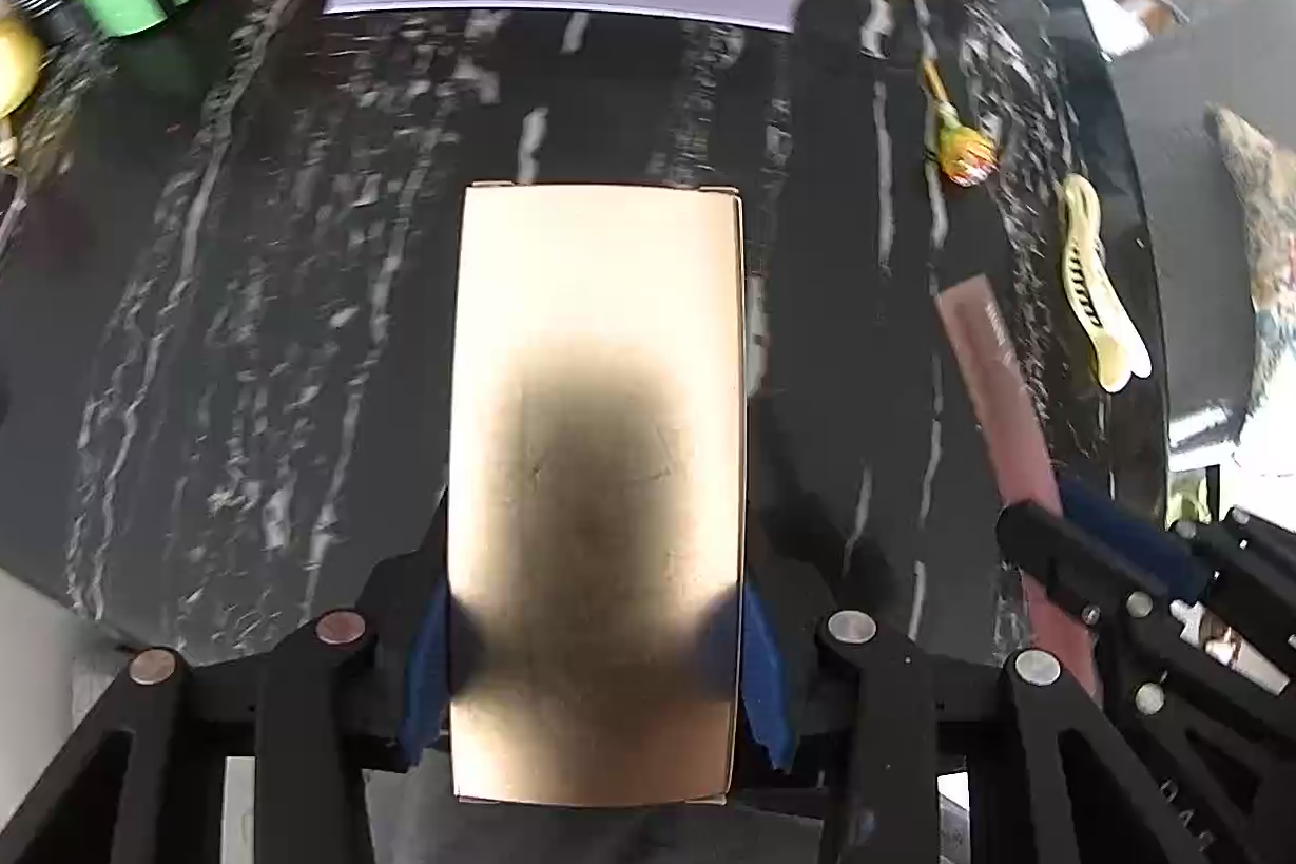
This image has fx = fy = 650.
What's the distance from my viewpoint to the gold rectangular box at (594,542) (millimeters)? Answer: approximately 91 mm
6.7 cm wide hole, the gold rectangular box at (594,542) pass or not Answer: yep
